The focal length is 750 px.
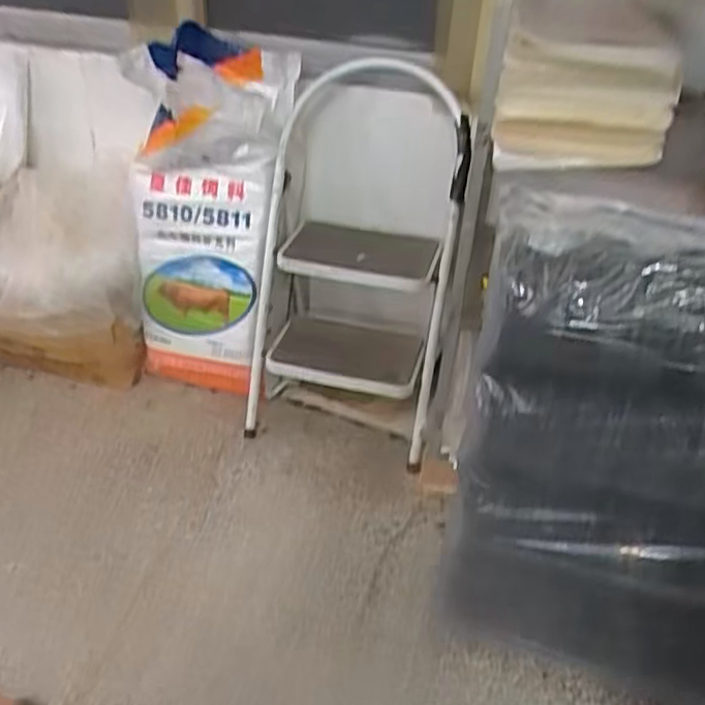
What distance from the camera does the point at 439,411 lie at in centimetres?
170.0

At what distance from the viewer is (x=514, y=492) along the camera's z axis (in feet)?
4.011

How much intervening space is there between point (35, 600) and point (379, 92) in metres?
1.253

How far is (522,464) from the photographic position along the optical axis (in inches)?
46.96

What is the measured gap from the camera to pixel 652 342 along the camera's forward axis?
39.78 inches

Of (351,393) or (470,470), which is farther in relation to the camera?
(351,393)

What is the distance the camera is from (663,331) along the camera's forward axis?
100.0 centimetres

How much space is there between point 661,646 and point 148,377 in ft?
4.415

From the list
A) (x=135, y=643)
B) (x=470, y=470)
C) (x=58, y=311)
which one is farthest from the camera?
(x=58, y=311)

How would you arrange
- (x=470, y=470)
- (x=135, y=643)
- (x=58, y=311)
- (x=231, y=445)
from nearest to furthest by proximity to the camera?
(x=470, y=470), (x=135, y=643), (x=58, y=311), (x=231, y=445)

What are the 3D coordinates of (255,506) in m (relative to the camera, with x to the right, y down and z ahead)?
(-0.215, 0.342, 1.665)

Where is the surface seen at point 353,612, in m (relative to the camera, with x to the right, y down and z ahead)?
(0.001, 0.513, 1.475)

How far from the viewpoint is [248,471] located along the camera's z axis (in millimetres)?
1752

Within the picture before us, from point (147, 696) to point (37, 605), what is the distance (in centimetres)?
29.8

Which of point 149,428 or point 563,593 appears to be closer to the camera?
point 563,593

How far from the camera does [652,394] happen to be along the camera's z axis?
1054 mm

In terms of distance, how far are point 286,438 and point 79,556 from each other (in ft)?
1.770

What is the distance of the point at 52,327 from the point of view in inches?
68.15

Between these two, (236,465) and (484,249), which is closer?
(484,249)

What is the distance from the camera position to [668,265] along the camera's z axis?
0.991 meters

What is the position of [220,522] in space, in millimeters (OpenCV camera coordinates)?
(-287, 370, 1626)

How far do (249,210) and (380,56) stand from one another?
44.1cm

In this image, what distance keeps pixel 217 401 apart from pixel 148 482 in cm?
29.3
